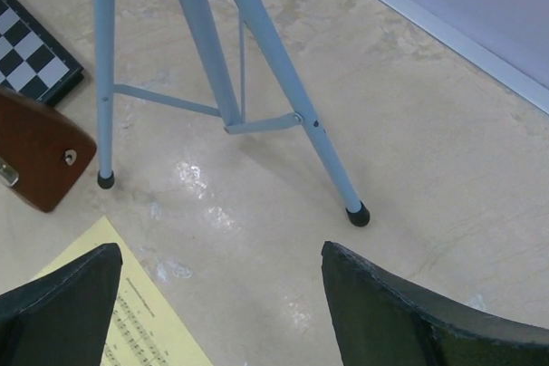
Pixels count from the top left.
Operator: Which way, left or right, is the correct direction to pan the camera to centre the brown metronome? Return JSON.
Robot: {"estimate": "left"}
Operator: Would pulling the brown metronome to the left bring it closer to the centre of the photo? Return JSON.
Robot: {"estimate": "no"}
